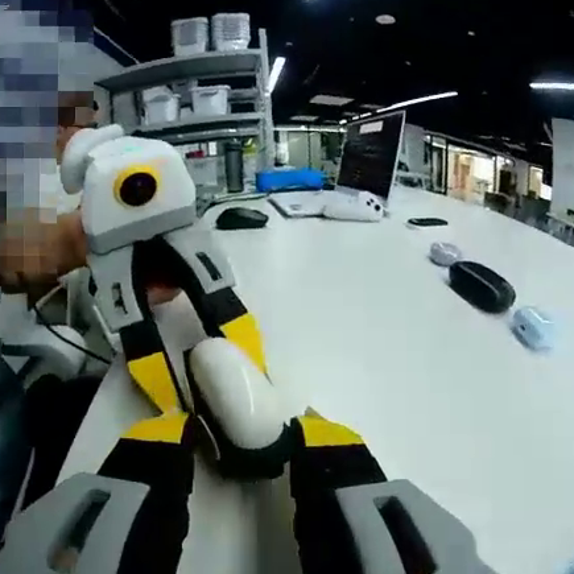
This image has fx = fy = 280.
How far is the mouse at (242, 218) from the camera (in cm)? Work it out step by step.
Physical size ≈ 9.4 cm
Edges: (218, 218), (268, 218)
Size in the image = 268 - 218 = 50 px
Depth = focal length * physical size / size in the image = 280 * 9.4 / 50 = 52.6 cm
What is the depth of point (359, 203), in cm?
52.1
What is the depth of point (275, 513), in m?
0.087
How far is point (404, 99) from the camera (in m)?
3.811
